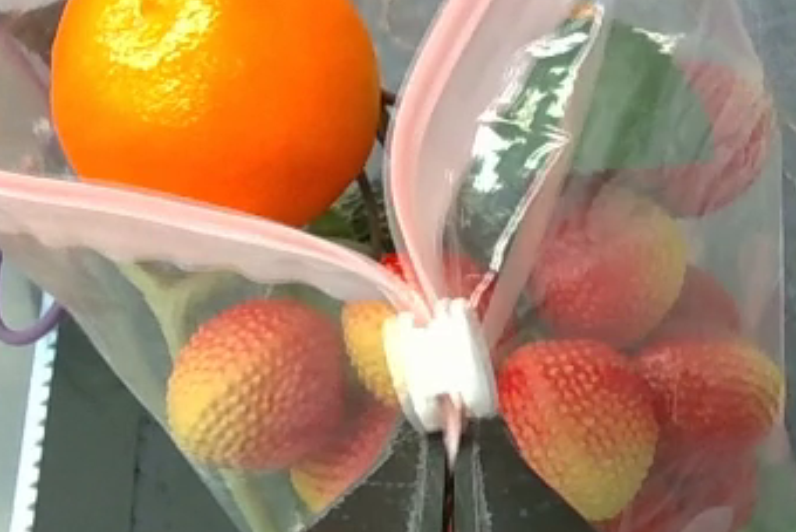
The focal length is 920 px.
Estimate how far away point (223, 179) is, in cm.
19.6
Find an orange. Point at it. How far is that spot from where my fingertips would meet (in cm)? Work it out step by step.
Where the fingertips would meet: pixel (454, 411), depth ≈ 14.9 cm
Orange: pixel (214, 64), depth ≈ 19.0 cm
Ahead = object depth − fingertip depth = 19.0 − 14.9 = 4.1 cm
Right of the fingertips ≈ -5.0 cm
Down from the fingertips ≈ -6.6 cm
Distance = √(ahead² + right² + down²) = √(4.1² + (-5.0)² + (-6.6)²) = 9.2 cm
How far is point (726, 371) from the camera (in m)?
0.209
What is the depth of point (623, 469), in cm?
18.8
